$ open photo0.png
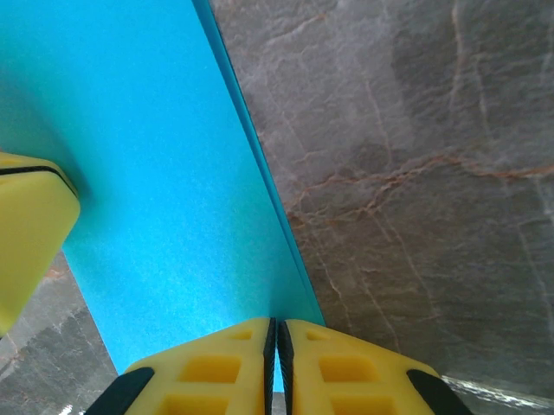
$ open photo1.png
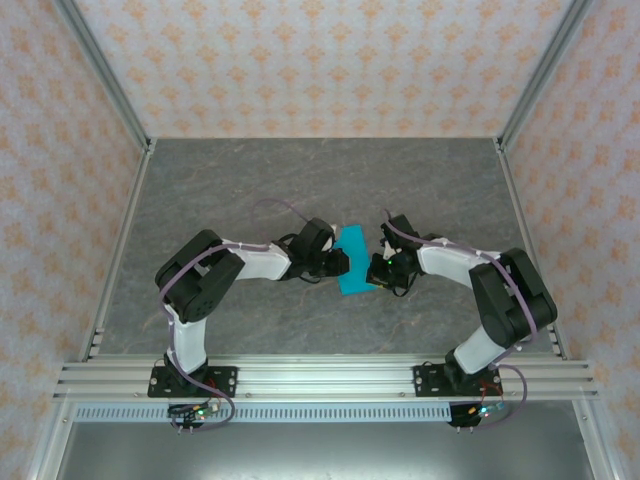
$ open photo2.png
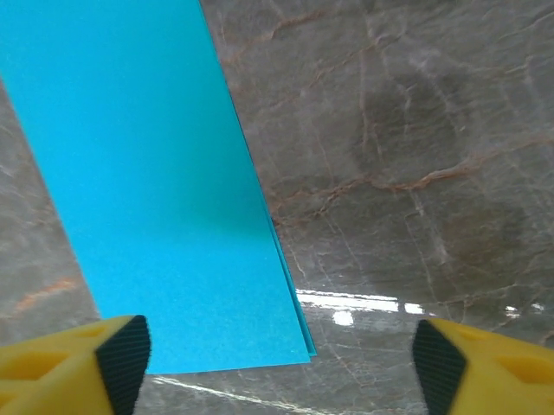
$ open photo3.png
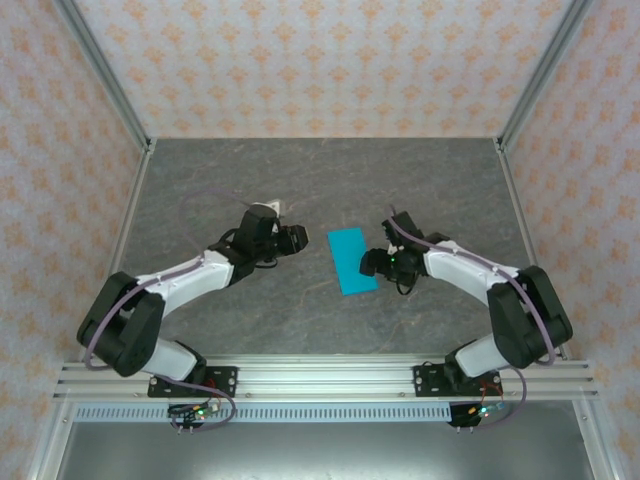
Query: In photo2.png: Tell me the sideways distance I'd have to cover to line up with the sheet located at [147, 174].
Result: left: 0.051m
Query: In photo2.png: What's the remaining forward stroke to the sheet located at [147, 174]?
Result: 0.052m
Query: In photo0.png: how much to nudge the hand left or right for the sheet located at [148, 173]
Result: left: 0.036m
